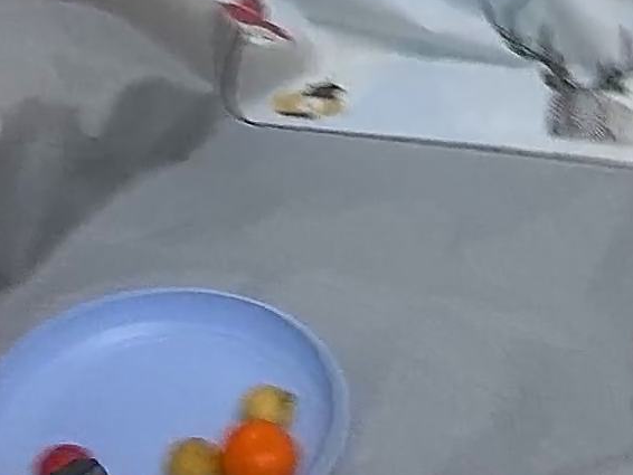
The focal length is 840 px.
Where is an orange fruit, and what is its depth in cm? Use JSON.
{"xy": [256, 450], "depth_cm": 37.4}
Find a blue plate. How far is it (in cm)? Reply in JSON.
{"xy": [125, 374], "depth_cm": 44.3}
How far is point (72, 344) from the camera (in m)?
0.45
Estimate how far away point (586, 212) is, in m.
0.57
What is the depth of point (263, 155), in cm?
64.3
